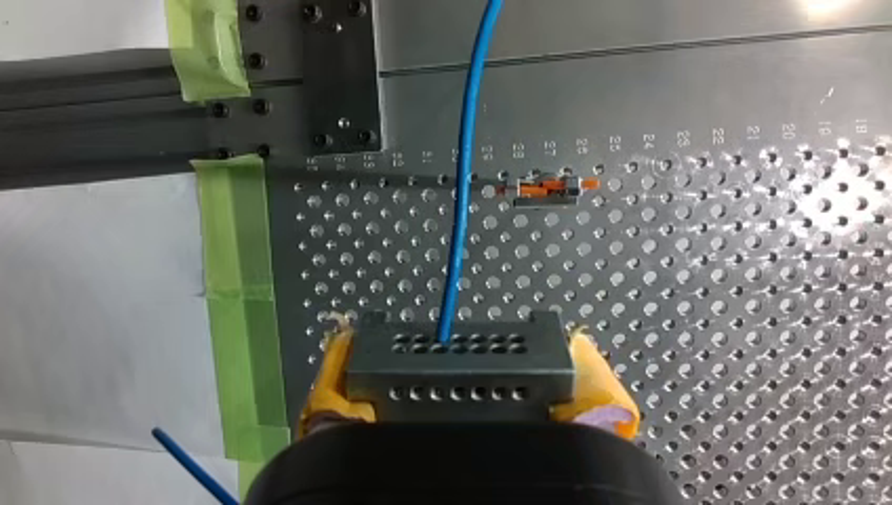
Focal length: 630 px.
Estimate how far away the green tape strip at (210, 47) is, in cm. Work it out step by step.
True size: about 4.8 cm
Opposite edges: (170, 53), (239, 43)
Size in the image = sqrt((239 - 170)^2 + (53 - 43)^2) = 70 px
Depth = focal length * true size / size in the image = 630 * 4.8 / 70 = 43.2 cm
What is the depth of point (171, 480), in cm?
47.8
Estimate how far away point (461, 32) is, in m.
0.402
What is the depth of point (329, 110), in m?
0.417
